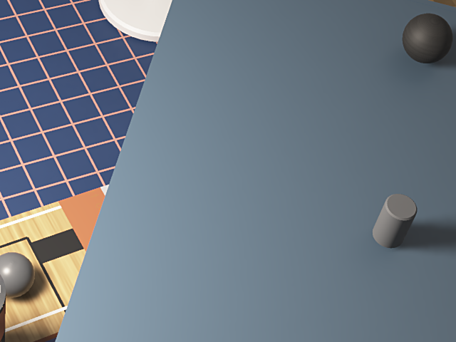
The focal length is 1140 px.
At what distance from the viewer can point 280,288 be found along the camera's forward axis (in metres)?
0.76

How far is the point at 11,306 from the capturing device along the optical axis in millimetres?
1003

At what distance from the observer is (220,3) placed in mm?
926

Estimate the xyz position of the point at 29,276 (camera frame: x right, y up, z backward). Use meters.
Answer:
(-0.172, -0.091, -0.990)

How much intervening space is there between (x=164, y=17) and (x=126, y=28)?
4.5cm

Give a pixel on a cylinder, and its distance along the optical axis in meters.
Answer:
(394, 220), 0.774 meters

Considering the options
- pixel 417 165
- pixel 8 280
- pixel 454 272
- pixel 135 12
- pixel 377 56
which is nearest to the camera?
pixel 454 272

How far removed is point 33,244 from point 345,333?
39.4 centimetres

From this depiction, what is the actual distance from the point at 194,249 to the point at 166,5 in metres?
0.54

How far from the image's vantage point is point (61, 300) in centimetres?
101.5

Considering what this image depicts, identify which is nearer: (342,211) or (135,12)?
(342,211)

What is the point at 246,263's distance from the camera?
0.77 meters

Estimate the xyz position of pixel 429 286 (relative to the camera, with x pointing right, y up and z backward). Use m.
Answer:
(0.138, -0.080, -0.784)

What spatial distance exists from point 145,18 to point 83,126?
159 millimetres

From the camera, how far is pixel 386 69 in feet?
2.98

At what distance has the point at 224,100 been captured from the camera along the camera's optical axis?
0.86 meters

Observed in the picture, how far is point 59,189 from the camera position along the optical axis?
1091 mm

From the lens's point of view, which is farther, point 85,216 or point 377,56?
point 85,216
